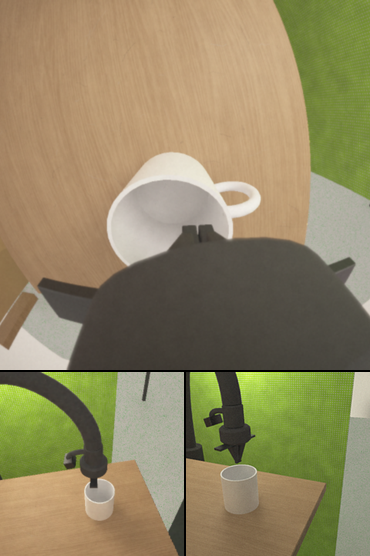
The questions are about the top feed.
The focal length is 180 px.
Prompt: Which has the lower depth value, pixel (27, 142) or pixel (113, 4)?
Response: pixel (113, 4)

Prompt: What distance separates the mug near (171, 206) from the camera (cm)?
Response: approx. 21.8 cm

Prompt: Which one is deeper in the image, pixel (355, 219) or pixel (128, 58)?
Response: pixel (355, 219)

Prompt: If you stretched a string from pixel (335, 236) straight to the mug near (171, 206), how long would it be (cm)?
Response: approx. 198.2 cm

Prompt: Depth estimate for pixel (254, 62), please. Measure in cm.
Response: approx. 17.1 cm

Prompt: Between pixel (335, 236) and pixel (248, 44), what's closest to the camera?
Response: pixel (248, 44)

